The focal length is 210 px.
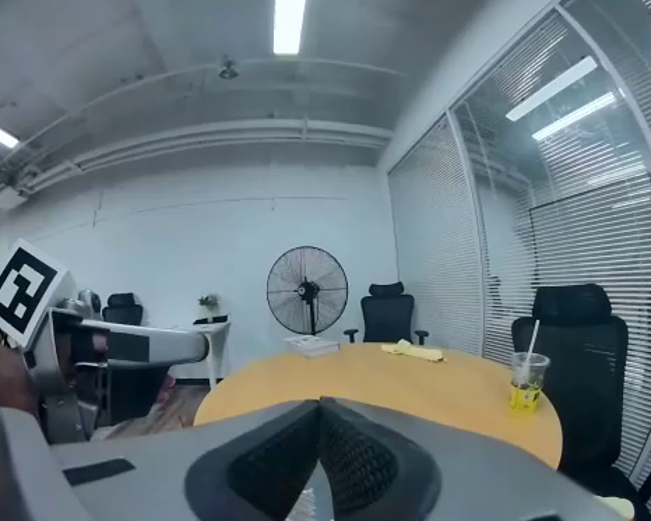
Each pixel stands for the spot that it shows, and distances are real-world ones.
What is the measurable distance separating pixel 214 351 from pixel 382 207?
8.534 feet

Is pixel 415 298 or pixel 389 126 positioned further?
pixel 389 126

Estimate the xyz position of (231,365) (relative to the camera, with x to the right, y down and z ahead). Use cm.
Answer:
(-106.3, 114.8, 203.5)

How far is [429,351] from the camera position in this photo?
0.77 metres

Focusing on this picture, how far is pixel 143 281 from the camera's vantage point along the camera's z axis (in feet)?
6.51

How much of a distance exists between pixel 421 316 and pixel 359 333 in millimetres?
737

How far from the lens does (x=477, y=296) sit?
121.3 centimetres

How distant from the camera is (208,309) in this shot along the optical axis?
6.828 ft

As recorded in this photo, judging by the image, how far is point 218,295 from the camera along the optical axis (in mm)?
2132

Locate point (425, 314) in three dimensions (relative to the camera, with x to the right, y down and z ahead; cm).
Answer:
(91.2, 47.6, 175.7)

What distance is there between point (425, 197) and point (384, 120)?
1303 millimetres

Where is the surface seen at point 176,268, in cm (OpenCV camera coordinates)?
(-168.0, 5.1, 208.8)

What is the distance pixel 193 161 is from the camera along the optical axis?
7.581ft

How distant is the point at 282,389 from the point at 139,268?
2546 millimetres

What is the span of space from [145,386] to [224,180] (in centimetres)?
268.4

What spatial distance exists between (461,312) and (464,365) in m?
0.87

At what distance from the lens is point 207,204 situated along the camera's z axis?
2268mm

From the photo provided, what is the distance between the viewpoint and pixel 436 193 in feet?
5.35

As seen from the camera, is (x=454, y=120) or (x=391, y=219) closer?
(x=454, y=120)

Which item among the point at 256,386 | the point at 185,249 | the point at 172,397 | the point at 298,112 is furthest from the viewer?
the point at 298,112

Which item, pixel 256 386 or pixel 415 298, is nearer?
pixel 256 386

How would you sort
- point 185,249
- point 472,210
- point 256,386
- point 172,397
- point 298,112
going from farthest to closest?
point 298,112
point 185,249
point 172,397
point 472,210
point 256,386

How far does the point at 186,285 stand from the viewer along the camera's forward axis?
2.08m
